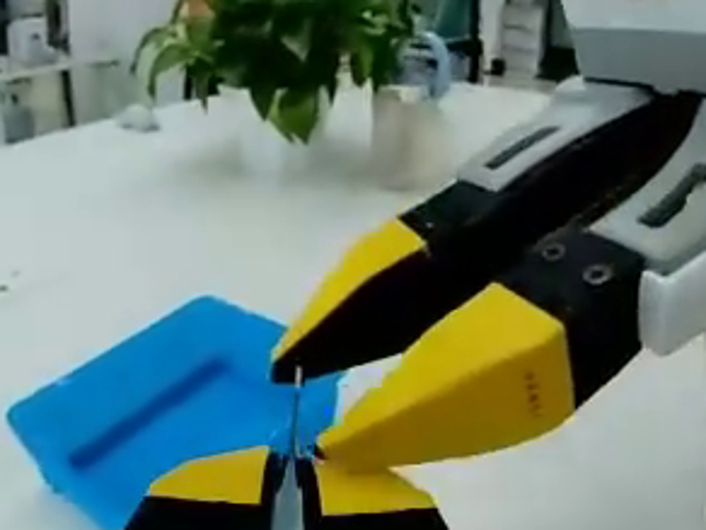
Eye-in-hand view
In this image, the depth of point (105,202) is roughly 620 millimetres.
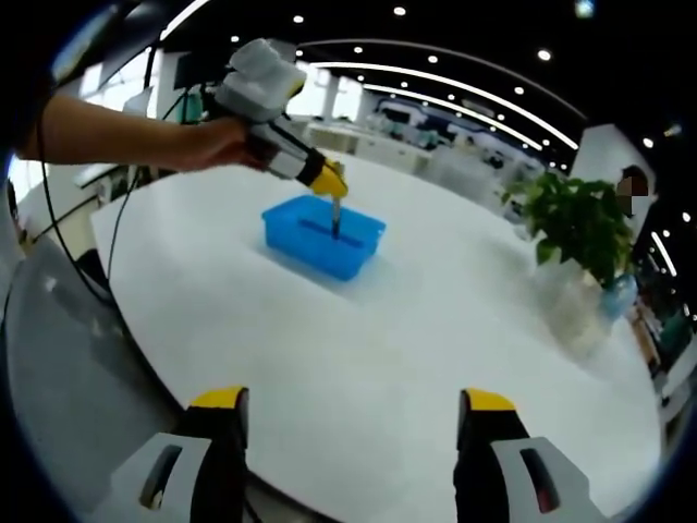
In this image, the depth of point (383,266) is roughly 371 millimetres.
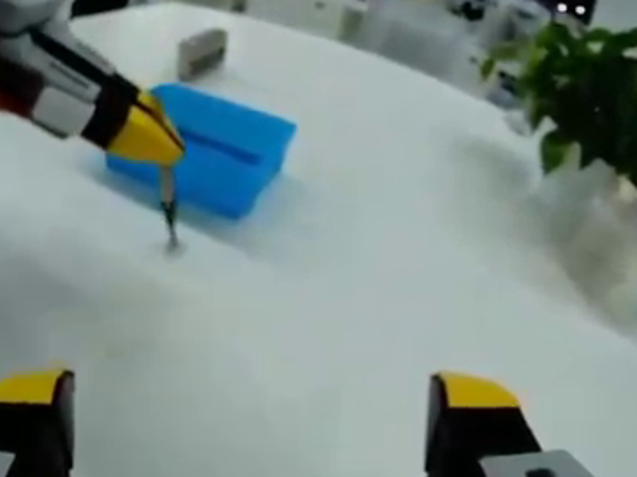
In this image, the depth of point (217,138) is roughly 395 millimetres.
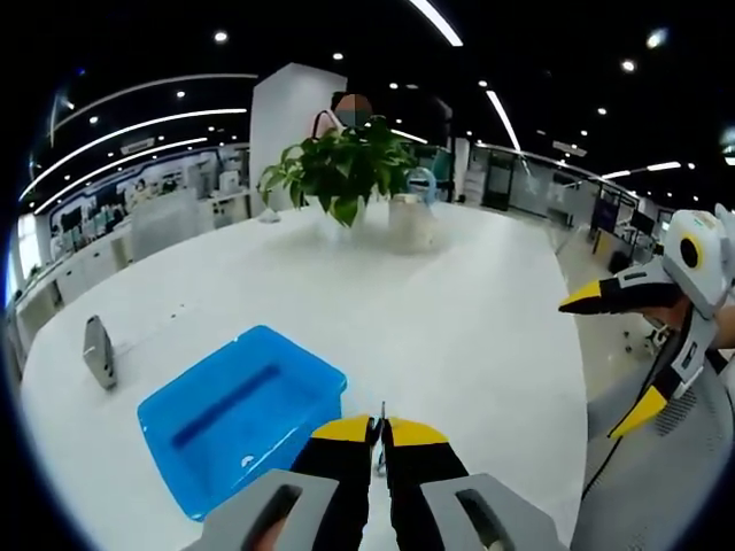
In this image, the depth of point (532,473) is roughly 144 millimetres.
